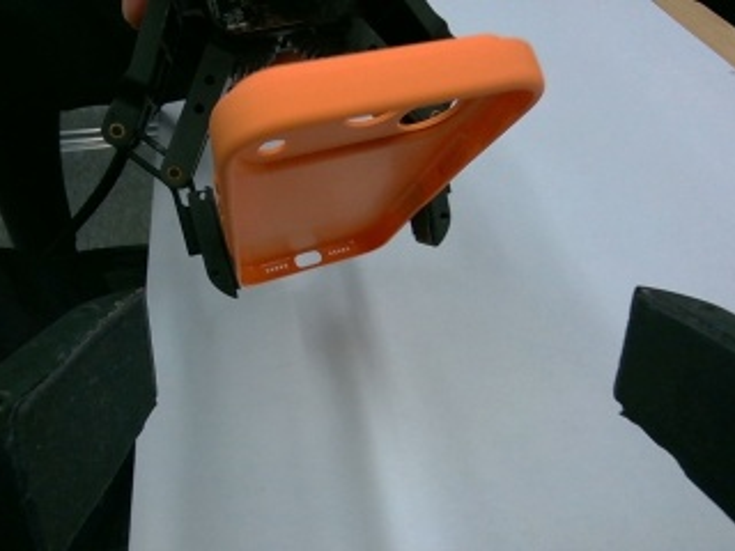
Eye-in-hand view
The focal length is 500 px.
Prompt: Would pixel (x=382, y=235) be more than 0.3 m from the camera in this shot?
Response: no

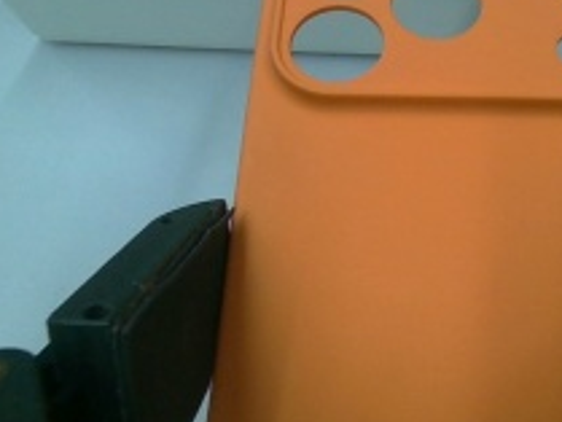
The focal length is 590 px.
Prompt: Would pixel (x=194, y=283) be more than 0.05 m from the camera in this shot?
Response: yes

